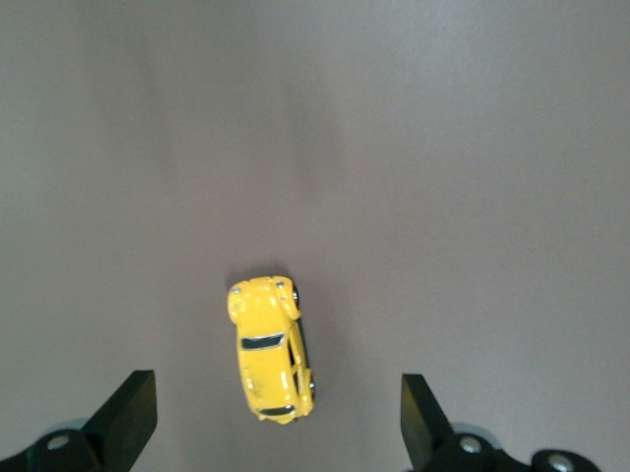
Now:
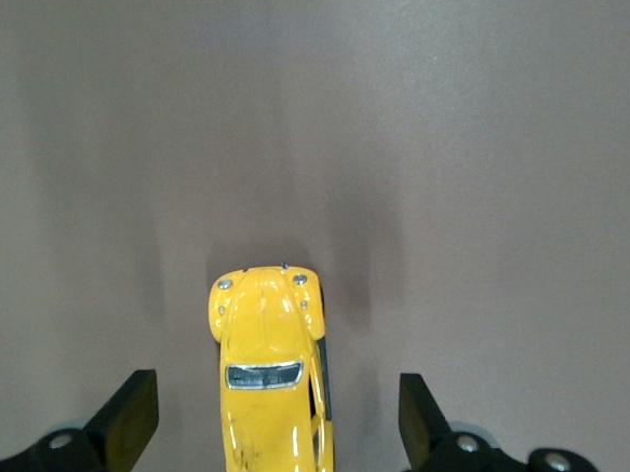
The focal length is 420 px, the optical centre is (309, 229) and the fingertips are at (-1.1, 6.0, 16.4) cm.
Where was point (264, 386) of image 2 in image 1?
[262, 348]
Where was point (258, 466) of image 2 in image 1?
[263, 392]
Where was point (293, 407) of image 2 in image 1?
[280, 359]
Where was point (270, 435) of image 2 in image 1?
[268, 375]
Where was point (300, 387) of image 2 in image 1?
[283, 347]
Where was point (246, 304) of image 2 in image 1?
[250, 301]
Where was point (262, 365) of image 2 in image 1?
[260, 336]
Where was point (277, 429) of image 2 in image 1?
[271, 371]
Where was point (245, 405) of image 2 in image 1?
[252, 359]
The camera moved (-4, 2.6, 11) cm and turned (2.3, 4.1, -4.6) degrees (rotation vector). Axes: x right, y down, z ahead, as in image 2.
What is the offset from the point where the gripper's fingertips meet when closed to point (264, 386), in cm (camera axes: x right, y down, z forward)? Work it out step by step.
In image 1: (262, 348)
Lens distortion: small
Corrected for the turn = (262, 348) rotated by (-2.3, -4.1, 4.6) degrees = (220, 362)
Parallax in x = 220 − 264 = -44 px
Pixels from centre = 220 − 309 = -89 px
Depth = (focal length × move right − pixels from centre × move ahead) ÷ parallax = (420 × (-4) − (-89) × 11) ÷ (-44) = (-1680 − (-979)) ÷ (-44) = -701 ÷ (-44) = 15.9 cm
Right of the camera = (x − centre x) × depth ÷ focal length = (264 − 309) × 15.9 ÷ 420 = -1.7 cm
Down from the camera = (y − centre y) × depth ÷ focal length = (386 − 229) × 15.9 ÷ 420 = 5.9 cm
From the fingertips = (right, down, depth) − fingertips = (-1.7, 5.9, 15.9) − (-1.1, 6.0, 16.4) = (-0.6, -0.1, -0.5) cm
Is that point where the fingertips would close? yes
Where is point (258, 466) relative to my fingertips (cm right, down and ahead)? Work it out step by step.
In image 1: (263, 392)
Lens distortion: small
Corrected for the turn = (263, 392) rotated by (-2.3, -4.1, 4.6) degrees = (217, 408)
Parallax in y = 408 − 466 = -58 px
Pixels from centre = 408 − 229 = 179 px
Depth = (focal length × move down − pixels from centre × move ahead) ÷ parallax = (420 × 2.6 − 179 × 11) ÷ (-58) = (1092 − 1969) ÷ (-58) = -877 ÷ (-58) = 15.1 cm
Right of the camera = (x − centre x) × depth ÷ focal length = (258 − 309) × 15.1 ÷ 420 = -1.8 cm
Down from the camera = (y − centre y) × depth ÷ focal length = (466 − 229) × 15.1 ÷ 420 = 8.5 cm
From the fingertips = (right, down, depth) − fingertips = (-1.8, 8.5, 15.1) − (-1.1, 6.0, 16.4) = (-0.7, 2.5, -1.3) cm
Is that point where the fingertips would close? no
